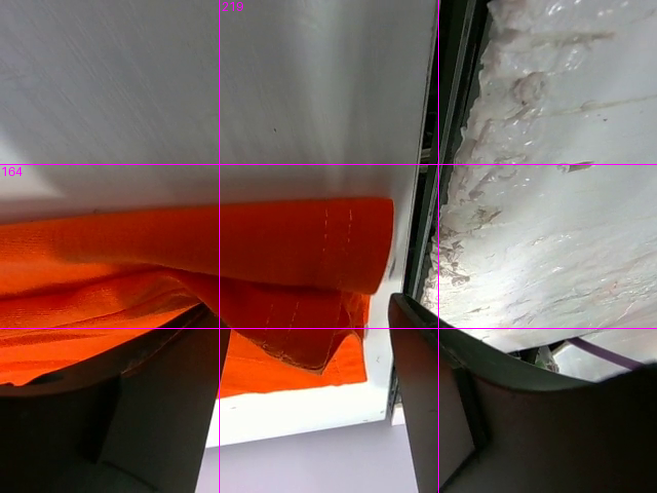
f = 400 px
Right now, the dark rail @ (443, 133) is 0.080 m from the gripper tips.
